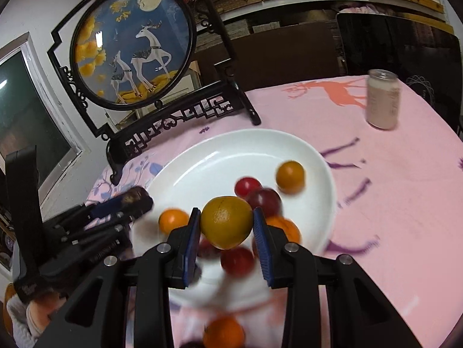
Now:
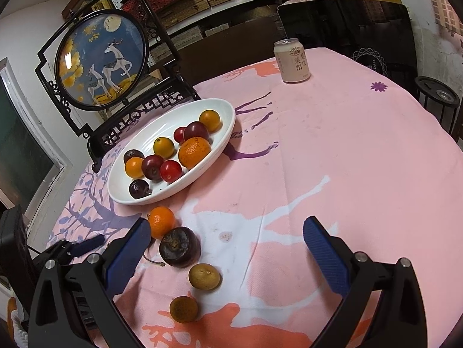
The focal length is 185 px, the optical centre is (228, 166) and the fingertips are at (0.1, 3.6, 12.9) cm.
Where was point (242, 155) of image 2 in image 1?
[337, 249]
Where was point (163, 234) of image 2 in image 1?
out of view
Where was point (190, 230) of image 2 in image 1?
out of view
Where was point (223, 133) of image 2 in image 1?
[310, 202]
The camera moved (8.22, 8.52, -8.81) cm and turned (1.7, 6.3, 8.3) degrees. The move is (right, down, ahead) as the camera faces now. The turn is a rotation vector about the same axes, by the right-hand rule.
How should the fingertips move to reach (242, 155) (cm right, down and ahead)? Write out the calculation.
Match in image 1: (337, 249)
Lens distortion: too large to triangulate
Estimated depth ≈ 24.5 cm
Right of the camera = (x - centre x) · depth / focal length = (242 - 228) · 24.5 / 185 = 1.9 cm
Down from the camera = (y - centre y) · depth / focal length = (155 - 166) · 24.5 / 185 = -1.5 cm
From the fingertips = (right, down, depth) - fingertips = (1.9, -1.5, 24.5) - (0.1, 3.6, 12.9) = (1.8, -5.1, 11.6) cm
If I closed now, would that point be between the fingertips? no
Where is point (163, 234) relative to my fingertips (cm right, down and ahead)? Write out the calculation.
Match in image 1: out of view, so can't triangulate
Estimated depth ≈ 18.0 cm
Right of the camera ≈ -7.0 cm
Down from the camera ≈ 7.3 cm
From the fingertips = (right, down, depth) - fingertips = (-7.0, 7.3, 18.0) - (0.1, 3.6, 12.9) = (-7.1, 3.7, 5.1) cm
If I closed now, would that point be between the fingertips? no
